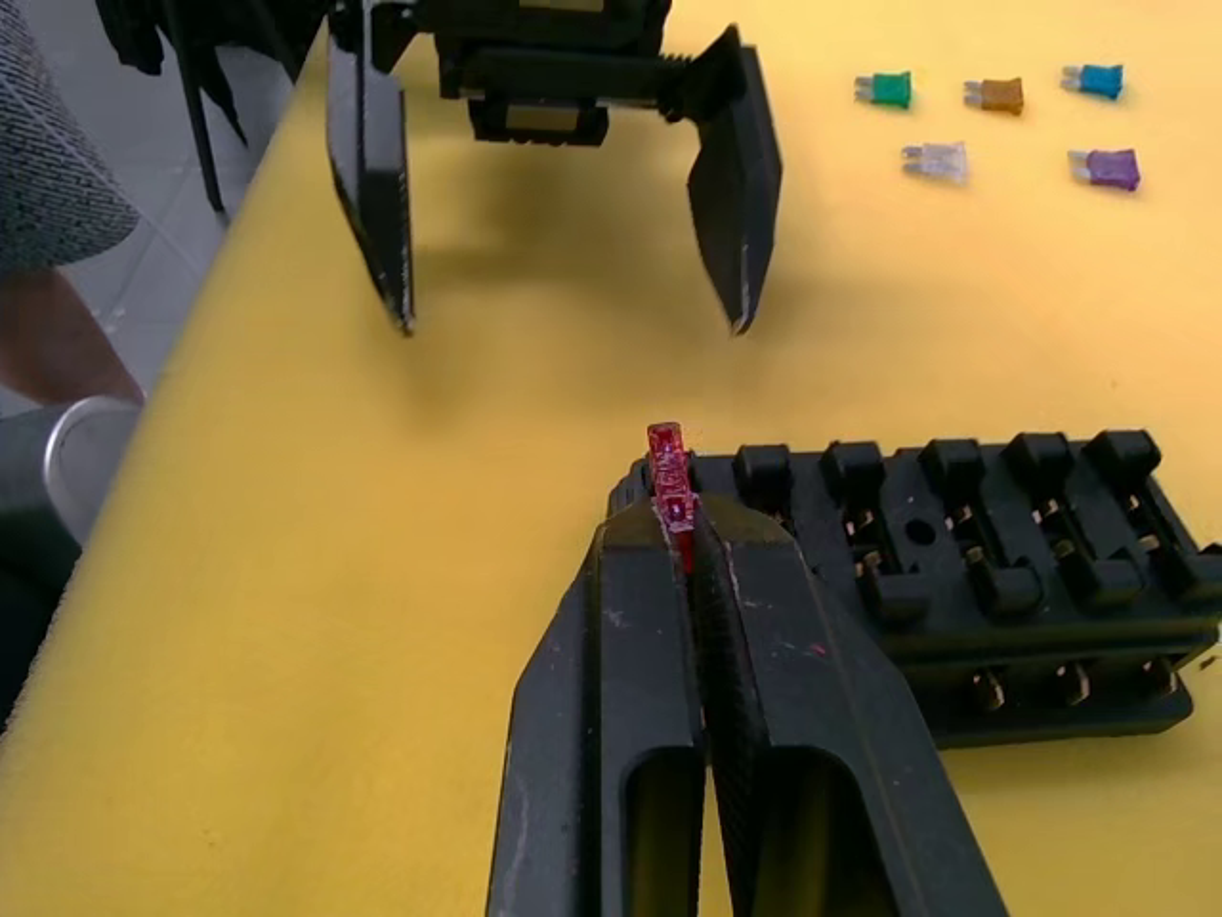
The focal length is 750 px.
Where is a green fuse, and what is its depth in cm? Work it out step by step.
Position in the image: (884, 86)
Edge pixels: (856, 89), (909, 89)
Apparent span = 909 - 856 = 53 px
Real span ≈ 1.9 cm
Depth = focal length · real span / apparent span = 750 · 1.9 / 53 = 26.9 cm
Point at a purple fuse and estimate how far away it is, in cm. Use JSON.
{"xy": [1100, 167], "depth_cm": 25.4}
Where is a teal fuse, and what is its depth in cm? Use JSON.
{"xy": [1096, 81], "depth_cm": 28.7}
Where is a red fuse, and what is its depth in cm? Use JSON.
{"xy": [669, 457], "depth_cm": 11.8}
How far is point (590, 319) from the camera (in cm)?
19.6
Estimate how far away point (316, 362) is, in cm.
18.4
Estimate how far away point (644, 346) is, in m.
0.191
